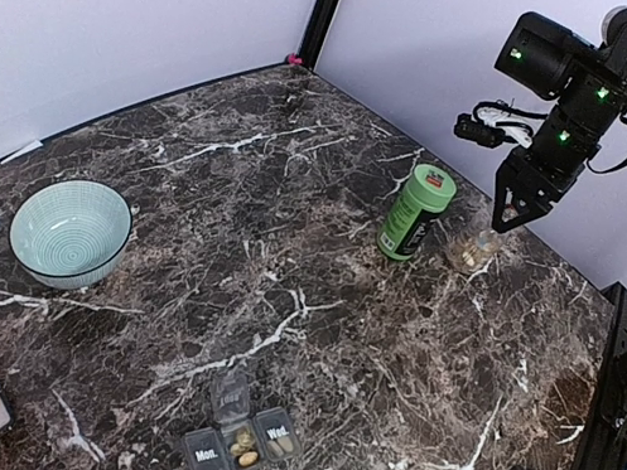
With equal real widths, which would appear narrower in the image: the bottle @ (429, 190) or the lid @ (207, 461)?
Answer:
the bottle
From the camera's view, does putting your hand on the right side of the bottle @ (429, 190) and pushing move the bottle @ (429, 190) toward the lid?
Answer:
yes
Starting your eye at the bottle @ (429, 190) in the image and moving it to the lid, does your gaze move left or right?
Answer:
left
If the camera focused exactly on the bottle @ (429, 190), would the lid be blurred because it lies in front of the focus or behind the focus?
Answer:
in front of the focus
